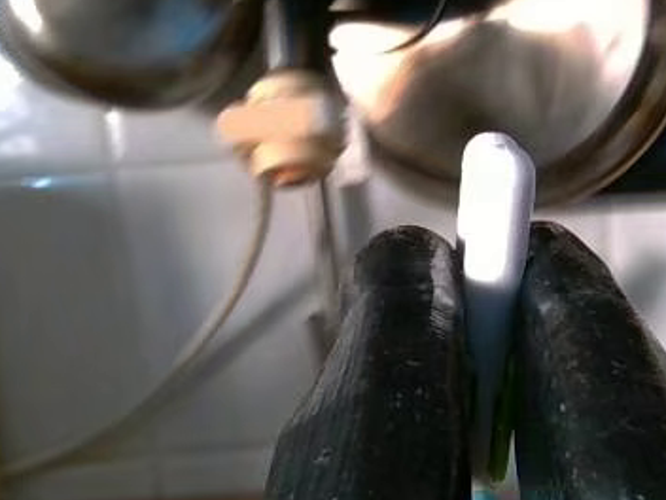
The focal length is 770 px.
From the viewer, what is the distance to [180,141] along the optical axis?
1.948ft

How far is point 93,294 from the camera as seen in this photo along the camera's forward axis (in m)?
0.62

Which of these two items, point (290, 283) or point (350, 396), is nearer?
point (350, 396)

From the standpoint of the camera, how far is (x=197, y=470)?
0.64m

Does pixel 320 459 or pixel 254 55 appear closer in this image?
pixel 320 459

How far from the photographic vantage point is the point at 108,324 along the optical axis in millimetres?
623

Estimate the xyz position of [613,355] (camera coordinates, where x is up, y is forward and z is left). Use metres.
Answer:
(-0.010, 0.068, -0.026)

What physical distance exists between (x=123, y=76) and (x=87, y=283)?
19.9cm

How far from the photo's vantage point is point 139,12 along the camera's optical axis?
46.8 cm

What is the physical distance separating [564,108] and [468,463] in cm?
45.6

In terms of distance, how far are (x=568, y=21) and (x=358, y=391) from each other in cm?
45.7

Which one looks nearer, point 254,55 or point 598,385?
point 598,385

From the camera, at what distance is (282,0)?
1.390 feet

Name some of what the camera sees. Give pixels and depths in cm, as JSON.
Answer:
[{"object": "thin utensil", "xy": [494, 214], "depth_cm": 8.1}]

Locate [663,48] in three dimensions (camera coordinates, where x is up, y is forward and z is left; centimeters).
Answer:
(13.4, 47.6, -21.9)

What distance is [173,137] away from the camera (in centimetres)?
59.4

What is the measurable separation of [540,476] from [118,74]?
17.94 inches

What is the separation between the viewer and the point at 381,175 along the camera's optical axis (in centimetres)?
58.2
